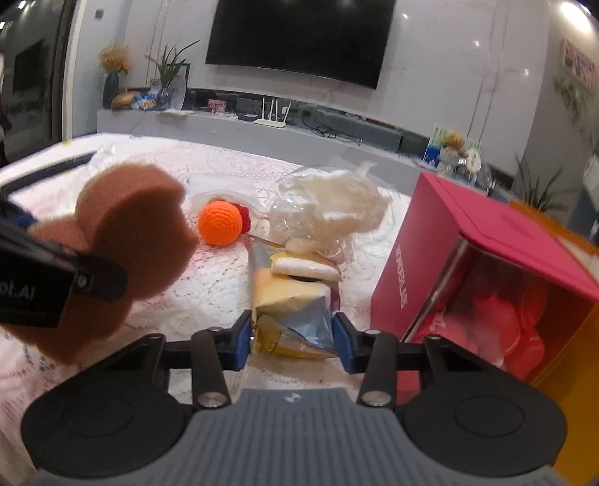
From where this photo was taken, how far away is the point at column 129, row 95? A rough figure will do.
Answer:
66 inches
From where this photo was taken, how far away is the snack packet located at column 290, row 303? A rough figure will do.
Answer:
5 inches
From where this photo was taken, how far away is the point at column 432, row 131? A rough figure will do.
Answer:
61 inches
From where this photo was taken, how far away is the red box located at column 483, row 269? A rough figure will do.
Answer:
4 inches
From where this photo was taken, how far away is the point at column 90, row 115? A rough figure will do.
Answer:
71 inches
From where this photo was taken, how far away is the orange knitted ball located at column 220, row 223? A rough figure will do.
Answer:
10 inches
